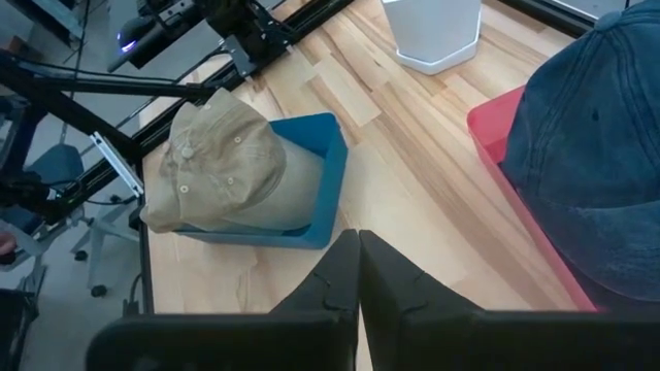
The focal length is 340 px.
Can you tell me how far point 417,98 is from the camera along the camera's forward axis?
19.87 inches

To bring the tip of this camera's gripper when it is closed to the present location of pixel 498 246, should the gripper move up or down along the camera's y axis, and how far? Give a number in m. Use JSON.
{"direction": "down", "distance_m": 0.046}

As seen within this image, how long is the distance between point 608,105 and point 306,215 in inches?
13.32

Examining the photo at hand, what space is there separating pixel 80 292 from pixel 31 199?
1625 mm

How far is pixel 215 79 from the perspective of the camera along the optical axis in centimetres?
74.7

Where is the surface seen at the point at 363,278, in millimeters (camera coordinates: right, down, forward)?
(10, 24, 89)

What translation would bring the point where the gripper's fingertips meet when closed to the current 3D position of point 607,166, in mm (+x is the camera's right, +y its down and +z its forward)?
(211, -35, 152)

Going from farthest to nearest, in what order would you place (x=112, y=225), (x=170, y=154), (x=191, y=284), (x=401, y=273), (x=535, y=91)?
(x=112, y=225), (x=191, y=284), (x=170, y=154), (x=535, y=91), (x=401, y=273)

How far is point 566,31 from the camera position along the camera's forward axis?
0.447 m

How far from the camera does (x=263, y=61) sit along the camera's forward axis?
0.700m

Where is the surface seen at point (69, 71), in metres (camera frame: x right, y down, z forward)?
(-0.486, -0.219, 0.625)

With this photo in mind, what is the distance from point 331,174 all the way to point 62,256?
2.618 metres

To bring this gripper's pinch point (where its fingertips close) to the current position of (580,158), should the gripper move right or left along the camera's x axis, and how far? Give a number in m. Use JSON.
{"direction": "right", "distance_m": 0.199}

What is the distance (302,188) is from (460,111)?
24.3 centimetres

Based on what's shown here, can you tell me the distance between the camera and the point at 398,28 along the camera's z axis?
46.4 cm

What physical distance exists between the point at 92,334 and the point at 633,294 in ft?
7.409

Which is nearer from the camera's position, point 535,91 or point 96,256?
point 535,91

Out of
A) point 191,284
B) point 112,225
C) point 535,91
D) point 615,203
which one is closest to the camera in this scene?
point 615,203

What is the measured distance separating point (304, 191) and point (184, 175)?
153 mm

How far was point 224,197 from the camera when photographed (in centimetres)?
38.7

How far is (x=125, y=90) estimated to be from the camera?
0.656 m

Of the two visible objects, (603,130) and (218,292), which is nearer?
(603,130)

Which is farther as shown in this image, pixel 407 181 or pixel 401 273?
pixel 407 181

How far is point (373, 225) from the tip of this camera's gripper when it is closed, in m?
0.333

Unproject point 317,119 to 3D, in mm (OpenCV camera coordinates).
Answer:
(-14, -98, 479)

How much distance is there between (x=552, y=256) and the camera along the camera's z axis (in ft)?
0.993

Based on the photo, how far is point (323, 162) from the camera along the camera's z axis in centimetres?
50.1
